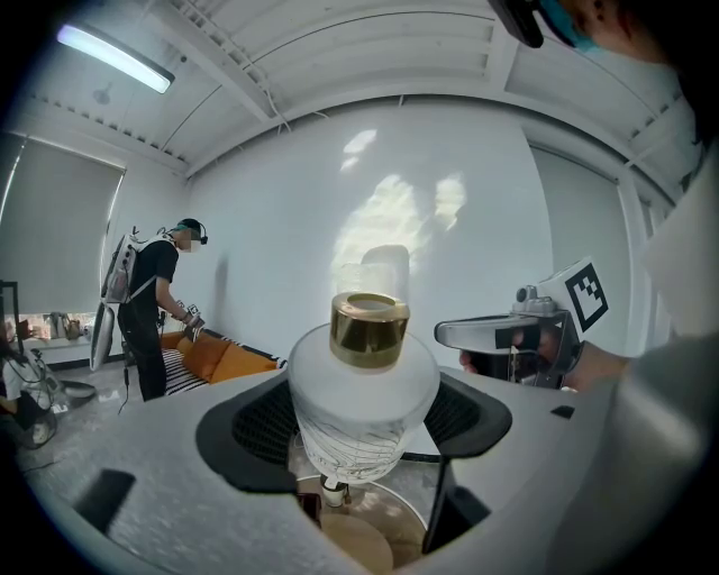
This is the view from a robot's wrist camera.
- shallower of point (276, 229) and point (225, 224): point (276, 229)
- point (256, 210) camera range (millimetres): 1256
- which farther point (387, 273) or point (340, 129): point (340, 129)
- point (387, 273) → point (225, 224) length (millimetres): 1692
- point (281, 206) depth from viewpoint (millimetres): 1182
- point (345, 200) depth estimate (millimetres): 1041
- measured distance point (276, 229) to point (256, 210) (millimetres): 344
